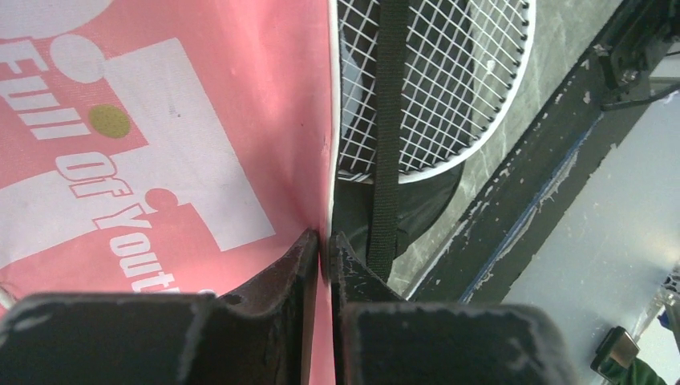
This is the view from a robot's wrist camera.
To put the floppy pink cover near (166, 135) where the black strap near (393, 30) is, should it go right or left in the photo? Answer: right
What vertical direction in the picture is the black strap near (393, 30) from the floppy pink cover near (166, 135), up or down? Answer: up
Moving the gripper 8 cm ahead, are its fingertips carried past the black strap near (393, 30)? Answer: no
